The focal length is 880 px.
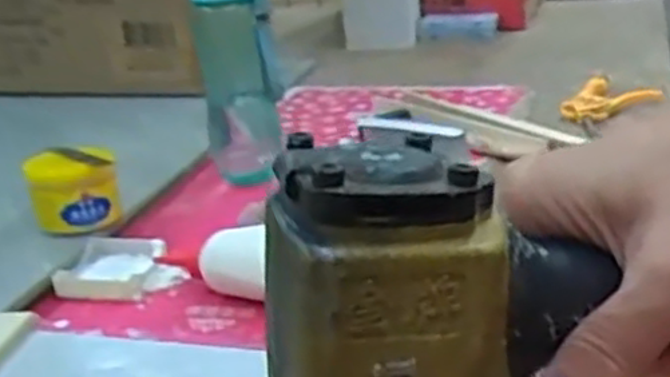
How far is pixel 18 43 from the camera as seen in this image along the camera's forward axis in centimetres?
125.8

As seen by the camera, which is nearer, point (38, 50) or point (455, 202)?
point (455, 202)

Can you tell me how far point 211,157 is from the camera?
96.3 cm

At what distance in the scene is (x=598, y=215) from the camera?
257mm

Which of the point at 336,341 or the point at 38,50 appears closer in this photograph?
the point at 336,341

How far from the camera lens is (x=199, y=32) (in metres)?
0.90

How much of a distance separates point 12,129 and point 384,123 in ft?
1.79

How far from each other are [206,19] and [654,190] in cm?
69.0

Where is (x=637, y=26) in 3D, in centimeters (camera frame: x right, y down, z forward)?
(50.4, -27.1, 144.7)

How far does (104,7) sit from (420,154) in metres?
1.03

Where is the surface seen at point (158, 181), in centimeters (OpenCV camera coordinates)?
(-18.2, -0.8, 91.5)

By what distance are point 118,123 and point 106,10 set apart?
6.87 inches

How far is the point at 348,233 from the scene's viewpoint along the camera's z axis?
22.0 cm

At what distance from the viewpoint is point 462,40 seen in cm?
141.2

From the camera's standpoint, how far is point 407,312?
224mm

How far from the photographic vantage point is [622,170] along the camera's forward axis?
0.836ft

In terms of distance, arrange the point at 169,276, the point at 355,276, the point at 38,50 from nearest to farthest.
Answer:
the point at 355,276
the point at 169,276
the point at 38,50

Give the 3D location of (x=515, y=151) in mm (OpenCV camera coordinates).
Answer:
(191, -39, 925)

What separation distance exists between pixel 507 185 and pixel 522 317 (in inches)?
1.69

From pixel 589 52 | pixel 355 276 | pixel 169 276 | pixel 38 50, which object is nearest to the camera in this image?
pixel 355 276

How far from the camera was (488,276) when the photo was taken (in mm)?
228
